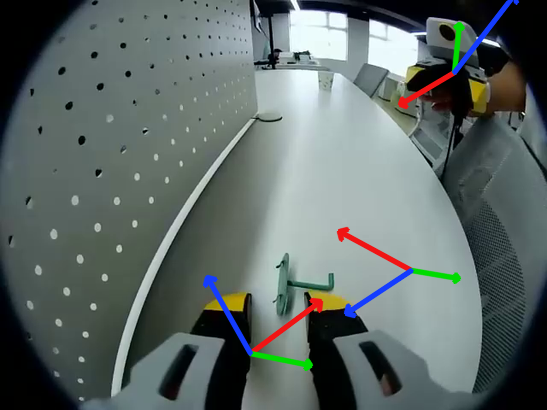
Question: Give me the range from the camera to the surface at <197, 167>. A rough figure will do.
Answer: About 191 millimeters.

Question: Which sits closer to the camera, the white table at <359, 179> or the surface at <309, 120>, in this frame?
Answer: The white table at <359, 179>.

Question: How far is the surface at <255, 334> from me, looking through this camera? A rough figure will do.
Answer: About 103 millimeters.

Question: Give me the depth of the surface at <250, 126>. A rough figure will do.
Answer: About 327 millimeters.

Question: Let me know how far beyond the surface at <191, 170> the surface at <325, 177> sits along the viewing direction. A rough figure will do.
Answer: About 33 millimeters.

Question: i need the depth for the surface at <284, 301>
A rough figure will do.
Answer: About 108 millimeters.

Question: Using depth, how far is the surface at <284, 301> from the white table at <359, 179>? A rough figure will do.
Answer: About 171 millimeters.

